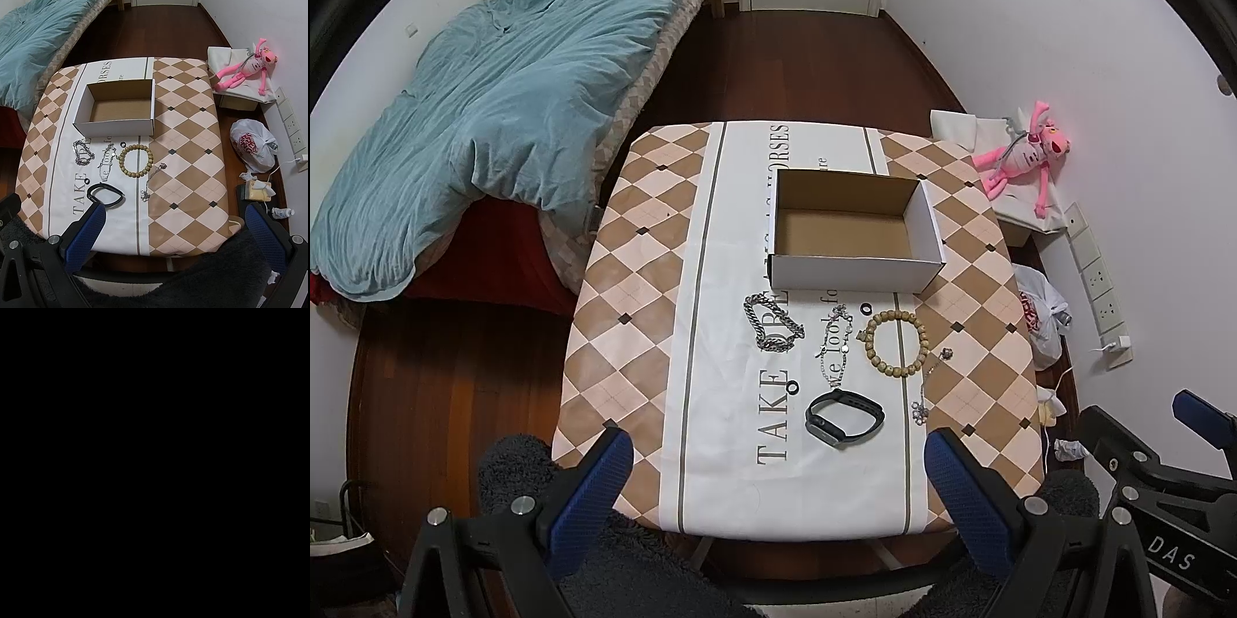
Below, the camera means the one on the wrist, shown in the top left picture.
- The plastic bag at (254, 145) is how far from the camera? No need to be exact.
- 64 centimetres
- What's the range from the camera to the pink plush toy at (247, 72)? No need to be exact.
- 74 centimetres
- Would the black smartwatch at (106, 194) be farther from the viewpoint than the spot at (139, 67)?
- no
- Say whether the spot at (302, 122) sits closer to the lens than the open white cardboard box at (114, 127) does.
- no
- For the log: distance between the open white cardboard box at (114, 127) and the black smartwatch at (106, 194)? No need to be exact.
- 14 centimetres
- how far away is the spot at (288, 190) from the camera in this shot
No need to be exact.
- 61 centimetres
